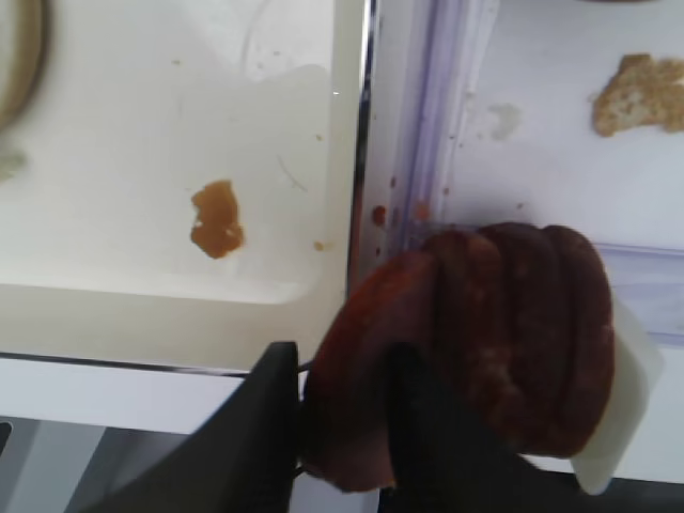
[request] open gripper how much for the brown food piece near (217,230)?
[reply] I'd estimate 0.6 inches.
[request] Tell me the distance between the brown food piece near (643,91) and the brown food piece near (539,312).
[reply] It's about 2.7 inches.
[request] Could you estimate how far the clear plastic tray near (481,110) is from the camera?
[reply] Close to 5.6 inches.
